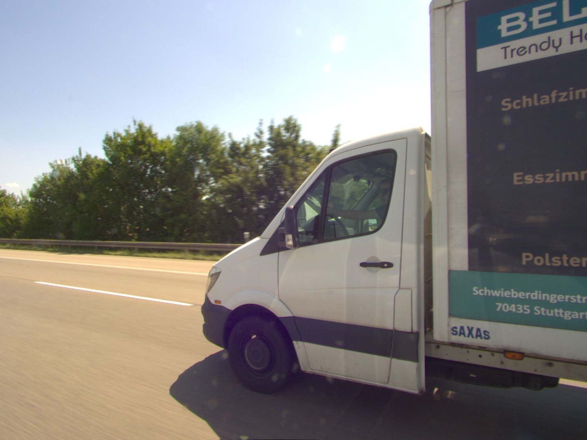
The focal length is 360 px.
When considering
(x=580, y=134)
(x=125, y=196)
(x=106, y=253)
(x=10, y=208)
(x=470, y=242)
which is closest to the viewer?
(x=580, y=134)

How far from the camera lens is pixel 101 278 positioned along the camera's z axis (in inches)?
427

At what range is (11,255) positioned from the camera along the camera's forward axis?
1970 cm

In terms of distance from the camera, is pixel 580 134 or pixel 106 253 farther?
pixel 106 253

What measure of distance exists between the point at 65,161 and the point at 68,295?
94.5 feet

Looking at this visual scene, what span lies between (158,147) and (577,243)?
2602 cm

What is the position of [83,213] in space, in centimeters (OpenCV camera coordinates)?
(-1620, -45, 2714)

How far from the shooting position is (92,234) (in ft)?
87.7

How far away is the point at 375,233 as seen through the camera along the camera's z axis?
265cm

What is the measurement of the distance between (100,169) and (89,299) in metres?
22.8

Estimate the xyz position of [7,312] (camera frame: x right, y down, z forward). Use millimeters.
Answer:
(-5201, 1622, 6307)

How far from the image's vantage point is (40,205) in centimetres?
3165

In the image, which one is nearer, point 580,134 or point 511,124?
point 580,134

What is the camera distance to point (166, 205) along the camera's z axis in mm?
23355

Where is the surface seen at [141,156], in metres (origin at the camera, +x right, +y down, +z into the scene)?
(-10.87, -4.32, 25.27)

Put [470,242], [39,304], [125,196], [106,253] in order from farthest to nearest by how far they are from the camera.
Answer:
[125,196], [106,253], [39,304], [470,242]

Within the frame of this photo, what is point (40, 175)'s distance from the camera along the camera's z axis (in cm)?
3191

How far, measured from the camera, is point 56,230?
30.2 m

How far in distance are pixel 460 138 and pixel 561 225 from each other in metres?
0.84

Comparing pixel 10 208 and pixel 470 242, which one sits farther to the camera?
pixel 10 208

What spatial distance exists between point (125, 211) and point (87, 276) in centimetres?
1529

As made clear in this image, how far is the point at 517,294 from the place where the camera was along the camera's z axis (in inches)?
155

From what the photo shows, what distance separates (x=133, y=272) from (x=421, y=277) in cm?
1166
